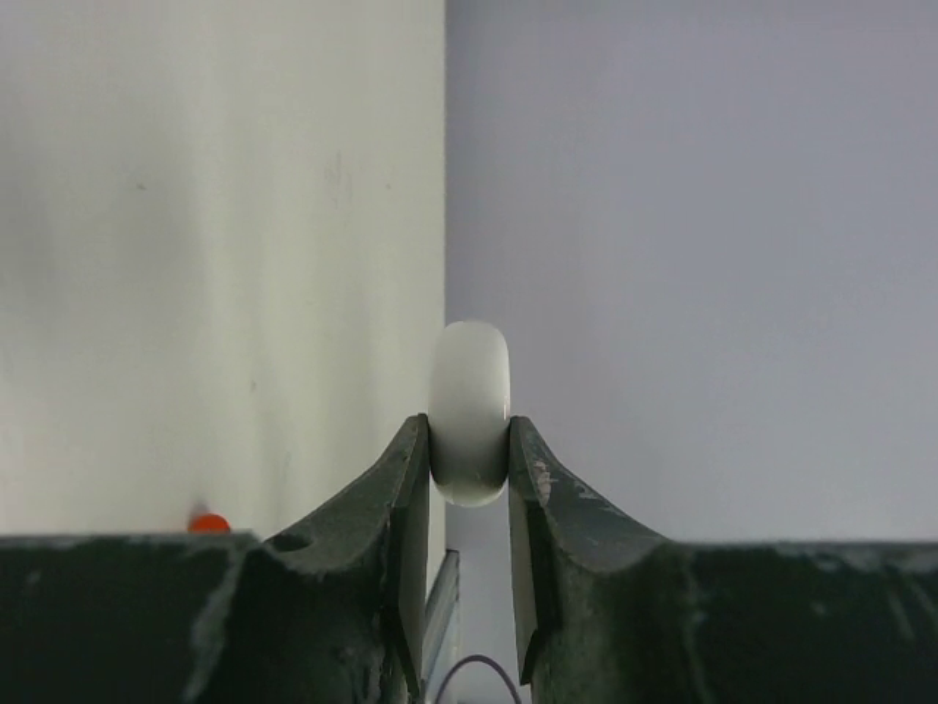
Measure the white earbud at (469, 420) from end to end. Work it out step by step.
True size ~ 4.6 cm
Endpoints: (469, 321), (469, 506)
Size in pixels = 506 - 321 = 185 px
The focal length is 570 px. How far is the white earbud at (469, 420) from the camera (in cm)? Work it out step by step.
Depth = focal length * true size / size in pixels = 570 * 4.6 / 185 = 14.2 cm
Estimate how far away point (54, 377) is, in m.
0.165
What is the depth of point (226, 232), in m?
0.242
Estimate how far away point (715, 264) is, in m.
0.650
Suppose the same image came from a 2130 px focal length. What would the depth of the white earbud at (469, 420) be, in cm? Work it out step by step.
Depth = focal length * true size / size in pixels = 2130 * 4.6 / 185 = 53.0 cm
